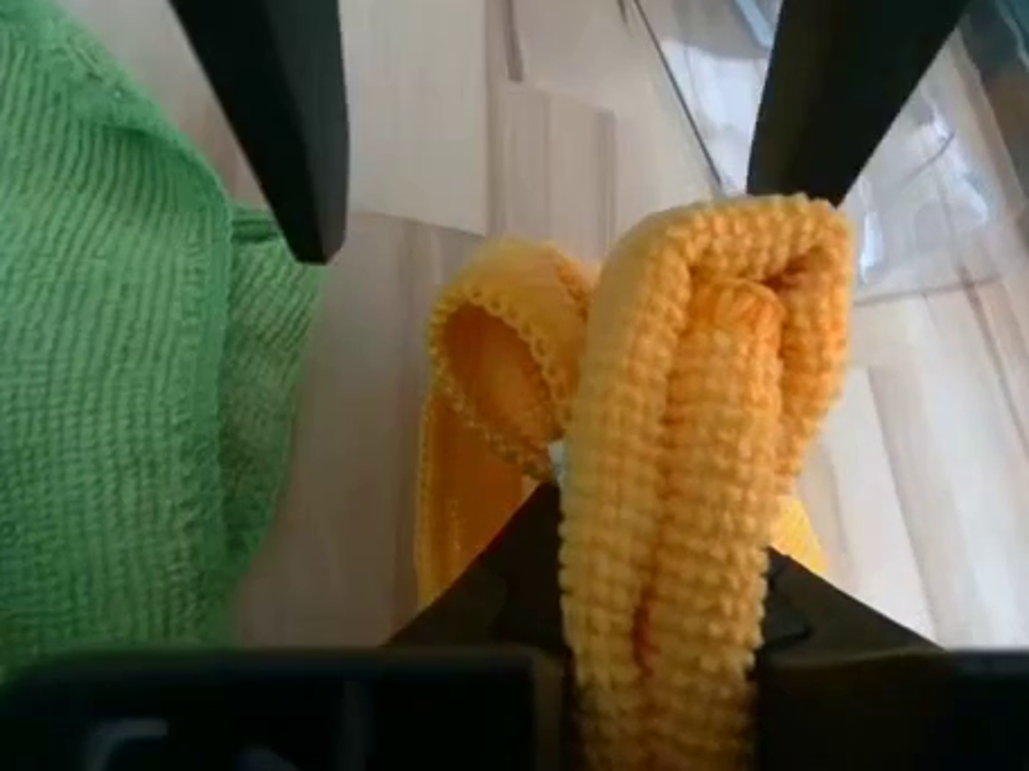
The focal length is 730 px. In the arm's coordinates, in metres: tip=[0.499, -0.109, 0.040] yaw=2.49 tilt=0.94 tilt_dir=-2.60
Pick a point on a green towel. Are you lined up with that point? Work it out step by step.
Green towel: at (73, 305)
Going straight down, the gripper lands at: (622, 492)
Gap right in the picture: about -0.078 m
Gap up in the picture: about 0.020 m
Picture right, in the arm's axes = (cos(yaw), sin(yaw)) = (cos(2.49), sin(2.49)) = (-0.795, 0.606)
Picture up, in the arm's axes = (-sin(yaw), cos(yaw)) = (-0.606, -0.795)
Move = gap right * picture right + gap up * picture up = -0.078 * (-0.795, 0.606) + 0.020 * (-0.606, -0.795) = (0.050, -0.063) m
Goal = tip + move = (0.499, -0.109) + (0.050, -0.063) = (0.549, -0.172) m
Length of the move = sqrt(0.050^2 + (-0.063)^2) = 0.080 m
Lined up (within 0.02 m)? 0.080 >= 0.02, so no
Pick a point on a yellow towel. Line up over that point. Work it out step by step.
Yellow towel: at (664, 366)
Going straight down, the gripper lands at: (622, 492)
Gap right in the picture: about -0.020 m, ignoring height (the point only appears right of the landing spot because of the viewpoint)
Gap up in the picture: about -0.004 m
Picture right, in the arm's axes = (cos(yaw), sin(yaw)) = (cos(2.49), sin(2.49)) = (-0.795, 0.606)
Picture up, in the arm's axes = (-sin(yaw), cos(yaw)) = (-0.606, -0.795)
Move = gap right * picture right + gap up * picture up = -0.020 * (-0.795, 0.606) + (-0.004) * (-0.606, -0.795) = (0.018, -0.009) m
Goal = tip + move = (0.499, -0.109) + (0.018, -0.009) = (0.517, -0.118) m
Length of the move = sqrt(0.018^2 + (-0.009)^2) = 0.02012 m
Already lined up (within 0.02 m)? 0.02012 >= 0.02, so no
